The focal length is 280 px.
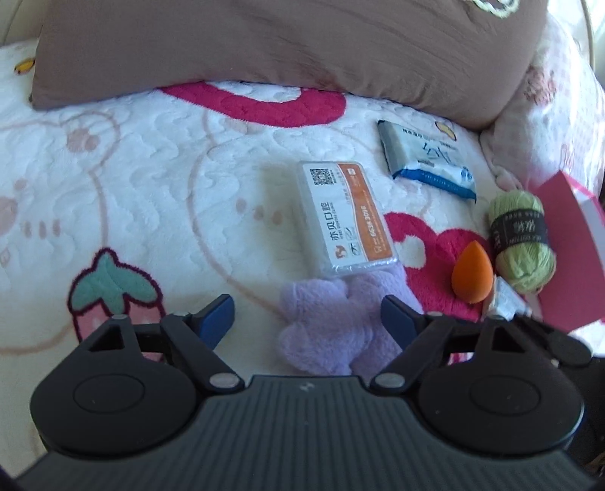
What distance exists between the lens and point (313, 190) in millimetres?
189

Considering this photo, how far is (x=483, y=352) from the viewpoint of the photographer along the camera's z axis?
2.42 inches

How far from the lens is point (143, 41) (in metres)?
0.17

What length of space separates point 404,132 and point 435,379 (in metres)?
0.28

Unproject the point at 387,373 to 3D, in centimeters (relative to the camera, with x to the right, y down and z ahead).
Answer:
(2.0, 3.5, 6.1)

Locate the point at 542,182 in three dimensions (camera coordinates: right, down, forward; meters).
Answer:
(0.394, -0.082, 0.338)

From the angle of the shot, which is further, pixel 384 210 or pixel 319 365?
pixel 384 210

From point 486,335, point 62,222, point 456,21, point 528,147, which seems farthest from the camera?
point 528,147

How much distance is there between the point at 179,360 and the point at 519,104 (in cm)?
52.3

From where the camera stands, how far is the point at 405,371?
2.41 inches

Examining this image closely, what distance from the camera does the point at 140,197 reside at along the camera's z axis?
0.545 ft

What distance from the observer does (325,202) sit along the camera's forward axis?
0.19m

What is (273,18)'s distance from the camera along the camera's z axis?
7.48 inches

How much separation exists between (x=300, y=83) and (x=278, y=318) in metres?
0.23

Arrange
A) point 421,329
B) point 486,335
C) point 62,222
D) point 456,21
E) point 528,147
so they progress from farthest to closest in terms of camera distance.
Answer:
point 528,147 > point 456,21 > point 62,222 > point 421,329 > point 486,335

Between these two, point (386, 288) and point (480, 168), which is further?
point (480, 168)

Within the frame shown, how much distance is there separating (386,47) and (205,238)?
0.25m

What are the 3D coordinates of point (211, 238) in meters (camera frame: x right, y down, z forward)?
(-0.059, 0.004, 0.174)

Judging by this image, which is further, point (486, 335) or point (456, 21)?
point (456, 21)

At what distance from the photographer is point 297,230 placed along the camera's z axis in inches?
7.84

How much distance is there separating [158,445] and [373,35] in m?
0.32

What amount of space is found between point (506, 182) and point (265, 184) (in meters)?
0.36

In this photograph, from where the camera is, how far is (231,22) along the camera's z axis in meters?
0.18
